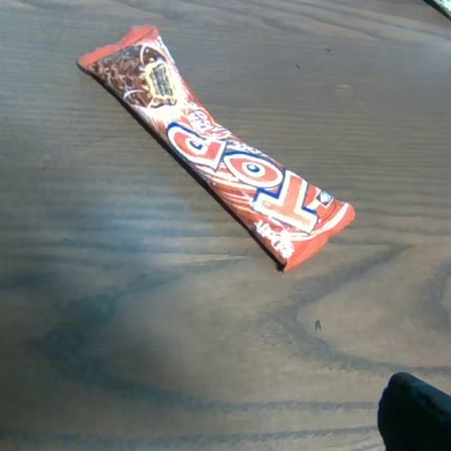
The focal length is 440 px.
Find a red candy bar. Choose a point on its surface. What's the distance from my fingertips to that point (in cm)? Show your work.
Where the fingertips would meet: at (159, 397), depth ≈ 9.5 cm
Red candy bar: at (291, 213), depth ≈ 23.1 cm
Forward = object depth − fingertip depth = 23.1 − 9.5 = 13.6 cm
Right of the fingertips ≈ 6.8 cm
Down from the fingertips ≈ -4.9 cm
Straight-line distance = √(forward² + right² + down²) = √(13.6² + 6.8² + (-4.9)²) = 16.0 cm
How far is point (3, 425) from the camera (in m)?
0.175
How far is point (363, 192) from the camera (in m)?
0.278
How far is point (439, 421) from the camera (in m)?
0.073
